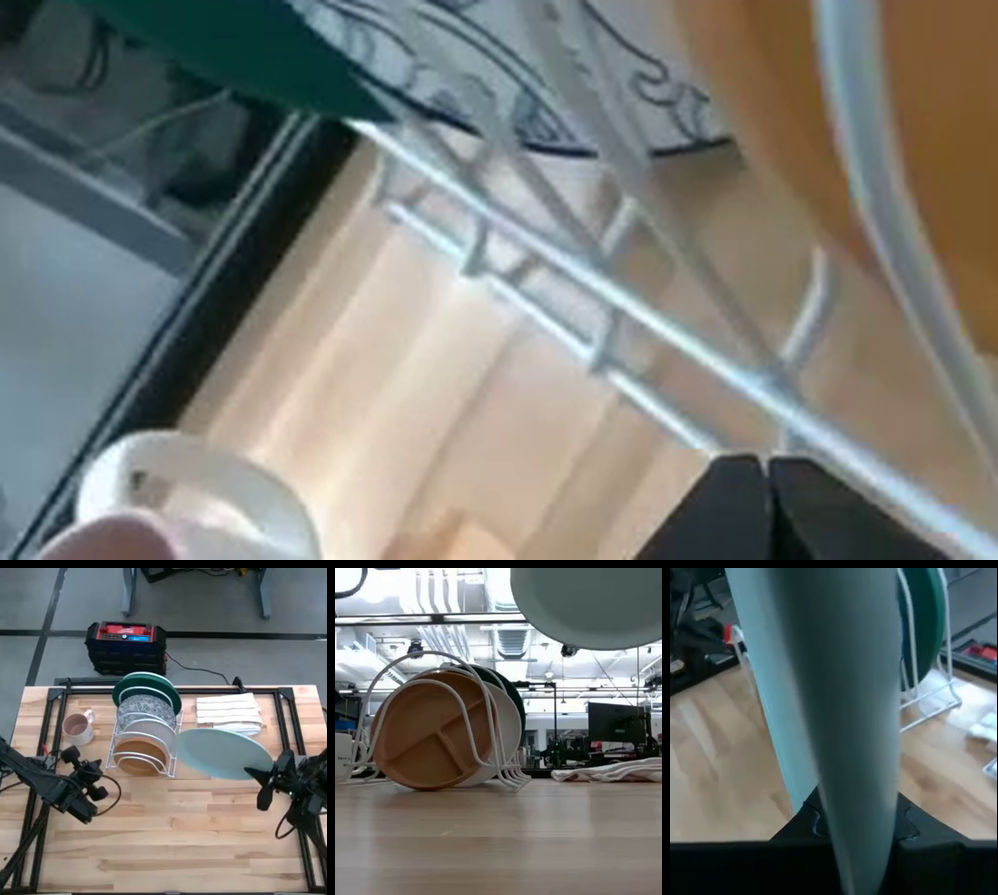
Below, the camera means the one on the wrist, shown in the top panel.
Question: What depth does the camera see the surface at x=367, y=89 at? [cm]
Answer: 29.3 centimeters

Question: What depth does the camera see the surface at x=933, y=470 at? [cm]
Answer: 22.2 centimeters

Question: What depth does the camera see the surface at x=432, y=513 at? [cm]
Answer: 32.0 centimeters

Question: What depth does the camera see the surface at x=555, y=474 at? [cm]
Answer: 29.4 centimeters

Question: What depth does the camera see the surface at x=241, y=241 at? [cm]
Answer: 43.4 centimeters

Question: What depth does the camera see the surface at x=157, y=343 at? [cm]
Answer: 44.2 centimeters

